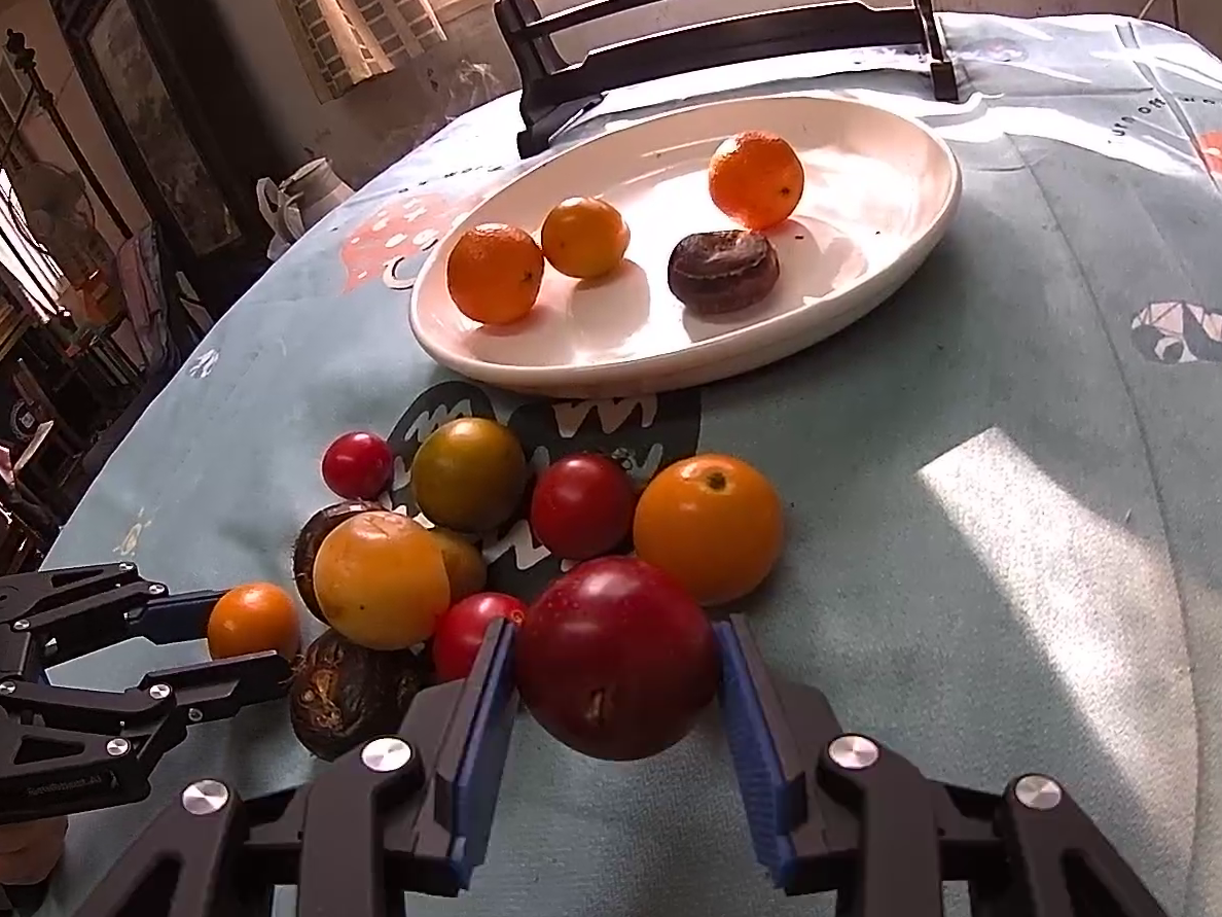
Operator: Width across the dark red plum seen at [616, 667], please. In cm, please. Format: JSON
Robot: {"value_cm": 3.8}
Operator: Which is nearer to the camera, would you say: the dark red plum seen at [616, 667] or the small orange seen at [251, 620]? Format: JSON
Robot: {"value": "dark red plum"}
